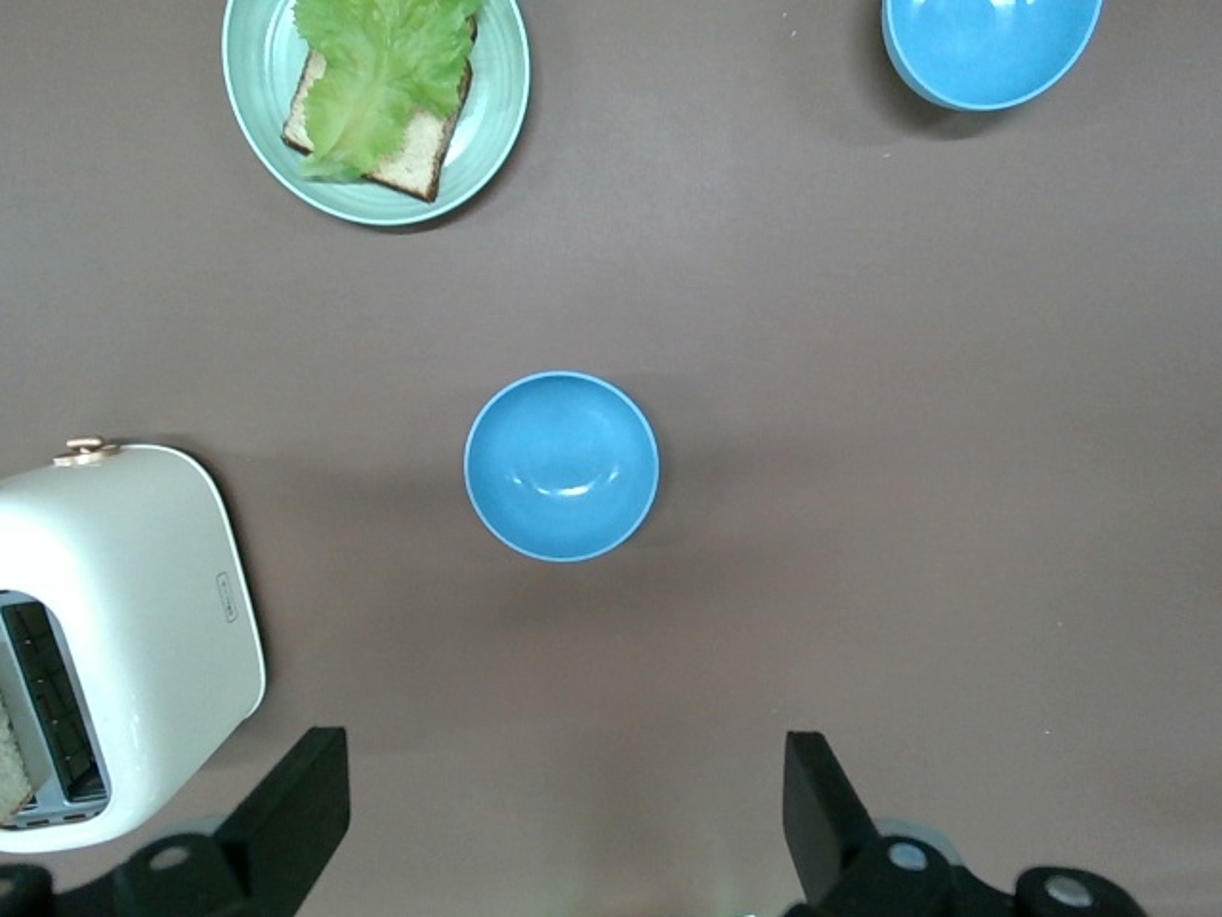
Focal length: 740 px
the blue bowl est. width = 0.136 metres.
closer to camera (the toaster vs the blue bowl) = The toaster.
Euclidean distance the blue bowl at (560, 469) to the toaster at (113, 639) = 0.297 metres.
